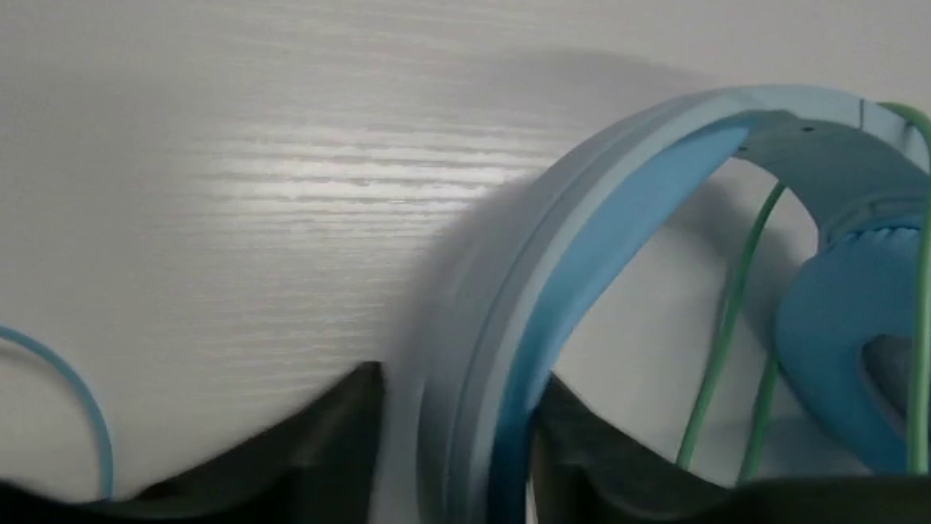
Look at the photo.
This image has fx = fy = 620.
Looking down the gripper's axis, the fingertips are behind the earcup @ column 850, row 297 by 2.8 centimeters.
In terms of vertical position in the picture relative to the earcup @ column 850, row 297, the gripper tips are further down.
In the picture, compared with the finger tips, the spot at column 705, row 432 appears lower.
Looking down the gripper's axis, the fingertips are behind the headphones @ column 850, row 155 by 4.1 centimeters.
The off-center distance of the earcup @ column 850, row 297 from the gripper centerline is 11.0 centimeters to the right.
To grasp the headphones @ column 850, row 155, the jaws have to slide right.
